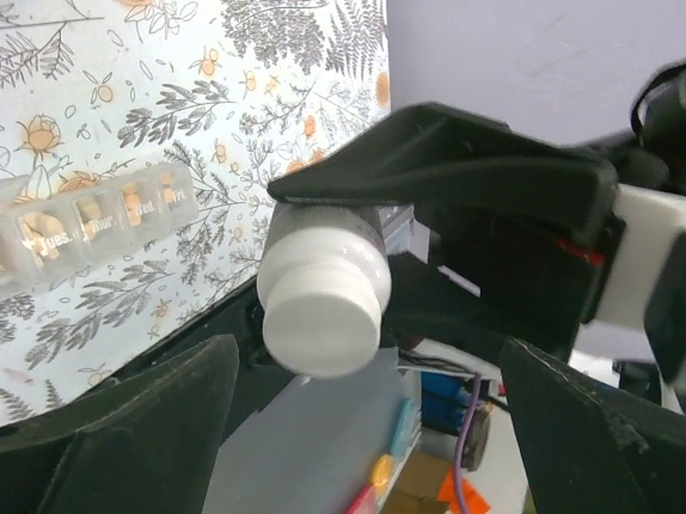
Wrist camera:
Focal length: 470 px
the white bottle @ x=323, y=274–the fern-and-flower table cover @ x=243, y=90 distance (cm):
28.9
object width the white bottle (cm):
4.8
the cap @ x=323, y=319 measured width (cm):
3.8
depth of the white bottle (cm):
15.2
